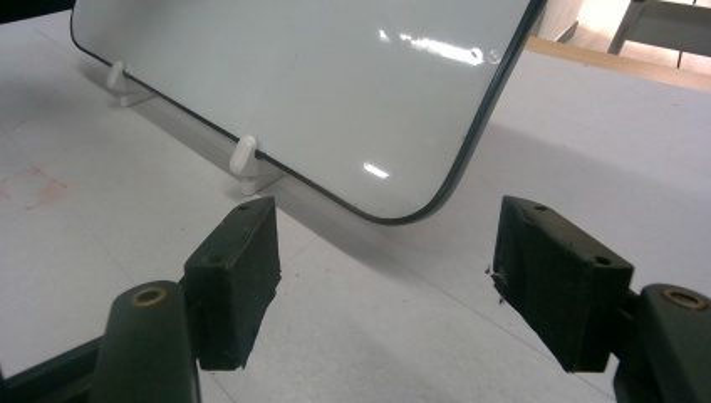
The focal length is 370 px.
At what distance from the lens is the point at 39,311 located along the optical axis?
16.7 cm

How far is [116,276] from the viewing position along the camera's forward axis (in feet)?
0.593

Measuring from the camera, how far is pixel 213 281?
0.220 feet

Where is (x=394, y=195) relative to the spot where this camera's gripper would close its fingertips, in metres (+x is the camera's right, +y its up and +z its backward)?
(0.009, 0.009, -0.051)

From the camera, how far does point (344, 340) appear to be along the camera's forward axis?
155mm

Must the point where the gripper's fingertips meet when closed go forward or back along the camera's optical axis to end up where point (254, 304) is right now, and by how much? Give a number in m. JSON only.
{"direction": "back", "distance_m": 0.033}

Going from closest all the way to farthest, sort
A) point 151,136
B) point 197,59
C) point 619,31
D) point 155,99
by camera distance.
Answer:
point 197,59, point 151,136, point 155,99, point 619,31

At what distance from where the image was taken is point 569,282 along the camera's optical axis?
7.2cm

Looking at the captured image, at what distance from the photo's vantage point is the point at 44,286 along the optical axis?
6.97 inches

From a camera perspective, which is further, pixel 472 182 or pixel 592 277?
pixel 472 182

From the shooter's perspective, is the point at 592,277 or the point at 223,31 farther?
the point at 223,31

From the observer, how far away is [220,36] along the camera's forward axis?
9.00 inches

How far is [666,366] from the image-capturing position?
0.053m

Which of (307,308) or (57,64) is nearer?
(307,308)

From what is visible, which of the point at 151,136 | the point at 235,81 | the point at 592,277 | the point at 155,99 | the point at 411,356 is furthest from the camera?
the point at 155,99

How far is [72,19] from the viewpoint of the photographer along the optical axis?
339mm

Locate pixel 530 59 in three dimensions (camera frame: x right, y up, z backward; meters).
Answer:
(0.170, 0.137, -0.351)

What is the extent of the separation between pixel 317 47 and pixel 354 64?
0.086 feet

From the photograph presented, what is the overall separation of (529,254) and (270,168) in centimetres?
16.3

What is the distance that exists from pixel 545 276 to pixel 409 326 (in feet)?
0.296

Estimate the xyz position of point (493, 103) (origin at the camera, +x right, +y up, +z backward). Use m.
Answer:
(0.057, 0.040, -0.148)

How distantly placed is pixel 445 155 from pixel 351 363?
0.094 meters

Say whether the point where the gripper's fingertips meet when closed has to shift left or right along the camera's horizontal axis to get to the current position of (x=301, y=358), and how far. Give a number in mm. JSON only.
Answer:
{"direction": "left", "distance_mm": 31}

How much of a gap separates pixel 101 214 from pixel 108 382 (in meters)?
0.202

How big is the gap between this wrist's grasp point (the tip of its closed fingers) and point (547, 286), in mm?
48

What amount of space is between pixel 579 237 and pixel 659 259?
0.499 feet

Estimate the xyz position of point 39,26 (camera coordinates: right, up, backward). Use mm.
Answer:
(-387, 215, -446)
